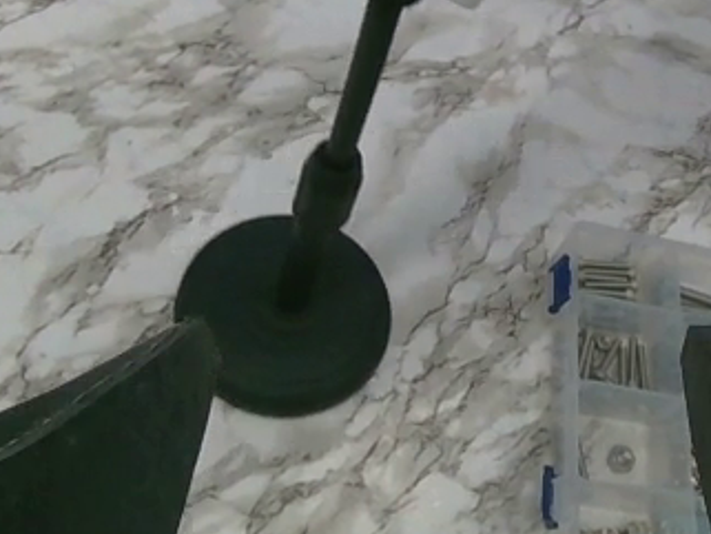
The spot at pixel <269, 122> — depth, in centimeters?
51.9
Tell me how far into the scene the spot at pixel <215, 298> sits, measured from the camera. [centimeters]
44.9
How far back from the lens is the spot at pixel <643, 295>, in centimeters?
49.2
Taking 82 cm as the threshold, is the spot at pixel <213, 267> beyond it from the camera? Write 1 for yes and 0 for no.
0
